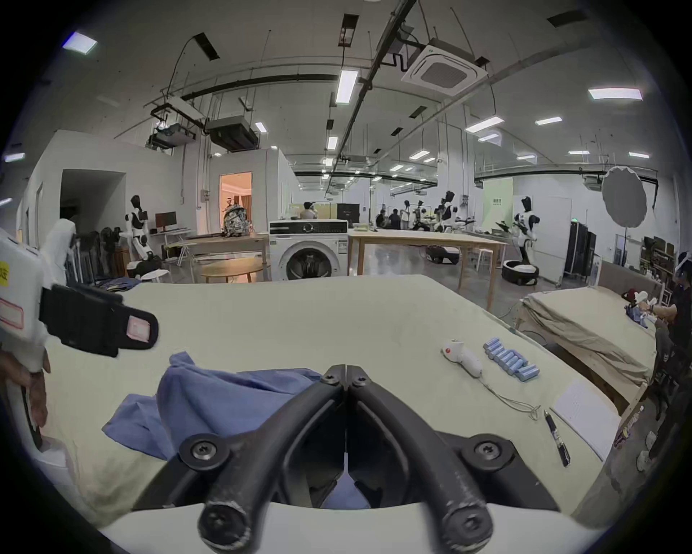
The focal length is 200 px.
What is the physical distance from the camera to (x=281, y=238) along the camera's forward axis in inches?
55.39

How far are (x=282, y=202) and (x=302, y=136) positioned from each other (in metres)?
3.79

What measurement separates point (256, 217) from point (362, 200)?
14.194 ft

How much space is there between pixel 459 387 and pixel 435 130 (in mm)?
8608

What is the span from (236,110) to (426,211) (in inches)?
303.49

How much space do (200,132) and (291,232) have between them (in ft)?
19.95

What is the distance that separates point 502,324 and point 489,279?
3125 mm

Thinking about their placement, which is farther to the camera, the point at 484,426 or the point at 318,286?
the point at 318,286

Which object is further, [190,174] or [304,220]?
[190,174]

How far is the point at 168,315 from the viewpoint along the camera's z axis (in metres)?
0.56

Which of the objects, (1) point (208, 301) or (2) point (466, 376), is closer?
(2) point (466, 376)

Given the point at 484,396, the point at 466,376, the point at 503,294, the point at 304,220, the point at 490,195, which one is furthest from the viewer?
the point at 490,195

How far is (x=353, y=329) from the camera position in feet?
1.88

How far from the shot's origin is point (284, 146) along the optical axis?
7.59 m

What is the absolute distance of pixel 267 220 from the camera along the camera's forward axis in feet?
19.12

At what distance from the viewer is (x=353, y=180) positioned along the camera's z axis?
25.451 ft

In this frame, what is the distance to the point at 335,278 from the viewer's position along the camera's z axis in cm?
103.1

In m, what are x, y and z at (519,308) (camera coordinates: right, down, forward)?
(1.263, 0.229, 1.135)

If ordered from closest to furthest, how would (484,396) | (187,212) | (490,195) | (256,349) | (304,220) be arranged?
(484,396)
(256,349)
(304,220)
(490,195)
(187,212)

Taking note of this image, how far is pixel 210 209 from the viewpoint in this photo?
5.35 m

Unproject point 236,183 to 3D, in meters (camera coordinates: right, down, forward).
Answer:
(-3.528, -3.041, 5.584)

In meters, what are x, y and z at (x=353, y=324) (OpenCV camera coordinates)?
(0.023, 0.141, 0.596)

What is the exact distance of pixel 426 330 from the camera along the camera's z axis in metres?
0.55
